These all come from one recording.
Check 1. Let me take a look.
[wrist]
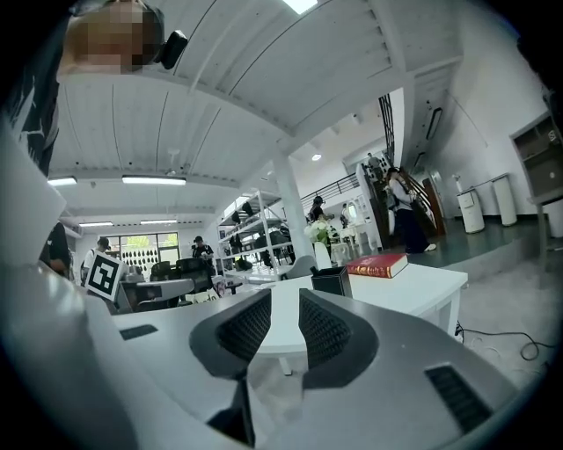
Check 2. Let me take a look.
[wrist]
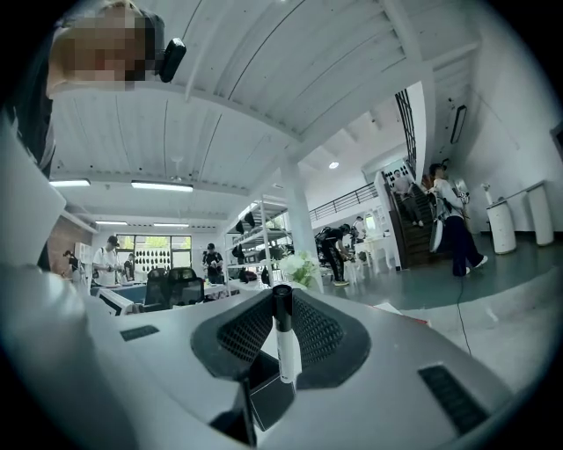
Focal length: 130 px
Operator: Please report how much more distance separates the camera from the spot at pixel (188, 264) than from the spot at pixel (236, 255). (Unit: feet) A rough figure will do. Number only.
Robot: 9
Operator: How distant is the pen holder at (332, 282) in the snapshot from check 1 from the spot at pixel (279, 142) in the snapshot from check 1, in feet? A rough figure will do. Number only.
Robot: 8
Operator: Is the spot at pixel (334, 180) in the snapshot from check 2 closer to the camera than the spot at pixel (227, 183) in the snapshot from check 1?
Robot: no
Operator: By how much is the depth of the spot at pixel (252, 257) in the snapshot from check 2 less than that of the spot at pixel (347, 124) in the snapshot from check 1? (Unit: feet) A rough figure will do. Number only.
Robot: 10
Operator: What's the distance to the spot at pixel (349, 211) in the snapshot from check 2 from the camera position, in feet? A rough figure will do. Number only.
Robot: 20
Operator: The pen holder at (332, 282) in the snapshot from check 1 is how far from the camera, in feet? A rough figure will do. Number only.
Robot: 1
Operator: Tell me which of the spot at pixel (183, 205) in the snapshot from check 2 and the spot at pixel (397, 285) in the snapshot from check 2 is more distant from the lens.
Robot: spot at pixel (183, 205) in the snapshot from check 2
